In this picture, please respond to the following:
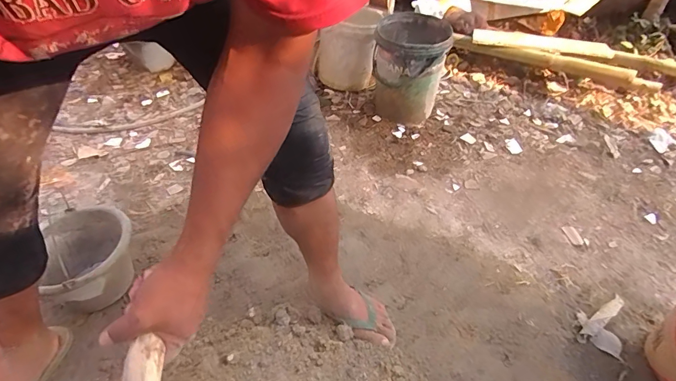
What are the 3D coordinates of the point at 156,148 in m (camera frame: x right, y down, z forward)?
(-0.711, -0.164, 1.528)

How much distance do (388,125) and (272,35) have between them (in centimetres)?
132.4

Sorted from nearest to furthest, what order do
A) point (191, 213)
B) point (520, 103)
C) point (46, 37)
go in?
point (46, 37) → point (191, 213) → point (520, 103)

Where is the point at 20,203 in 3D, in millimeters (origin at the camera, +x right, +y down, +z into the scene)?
(-474, 19, 587)

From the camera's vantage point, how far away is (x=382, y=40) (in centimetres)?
144.6

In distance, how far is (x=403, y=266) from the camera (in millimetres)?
1075

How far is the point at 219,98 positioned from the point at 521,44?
2044 mm

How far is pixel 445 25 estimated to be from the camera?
5.002ft

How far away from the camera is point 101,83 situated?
6.246 feet

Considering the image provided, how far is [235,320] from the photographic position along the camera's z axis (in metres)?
0.938

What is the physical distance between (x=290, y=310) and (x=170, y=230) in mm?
495

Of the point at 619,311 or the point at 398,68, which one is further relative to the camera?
the point at 398,68

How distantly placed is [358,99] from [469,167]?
0.618m

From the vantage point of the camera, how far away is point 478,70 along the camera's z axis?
1.985 metres

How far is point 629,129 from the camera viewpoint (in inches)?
64.48

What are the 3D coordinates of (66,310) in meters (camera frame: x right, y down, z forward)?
(-0.637, 0.281, 0.925)

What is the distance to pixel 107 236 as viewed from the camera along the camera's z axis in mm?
1025

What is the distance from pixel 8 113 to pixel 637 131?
2.056m

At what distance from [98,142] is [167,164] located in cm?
33.1

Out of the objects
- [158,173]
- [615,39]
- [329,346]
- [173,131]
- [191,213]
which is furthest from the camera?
[615,39]

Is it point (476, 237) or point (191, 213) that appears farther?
point (476, 237)

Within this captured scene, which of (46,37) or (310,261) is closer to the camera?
(46,37)

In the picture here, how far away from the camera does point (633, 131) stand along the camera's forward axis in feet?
5.340
